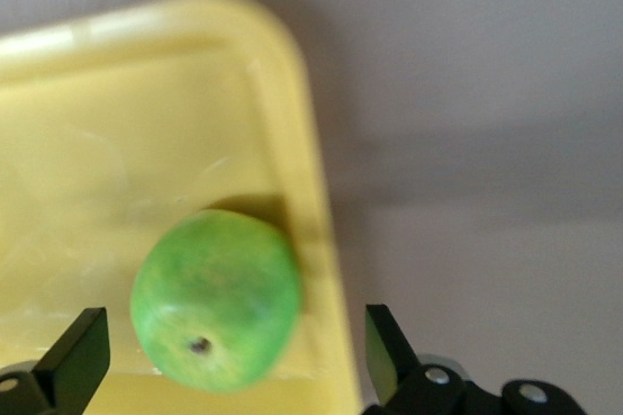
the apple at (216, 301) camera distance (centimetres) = 17.6
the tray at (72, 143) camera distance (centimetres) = 23.0
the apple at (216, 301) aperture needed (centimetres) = 7.4
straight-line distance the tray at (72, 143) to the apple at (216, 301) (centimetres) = 11.8
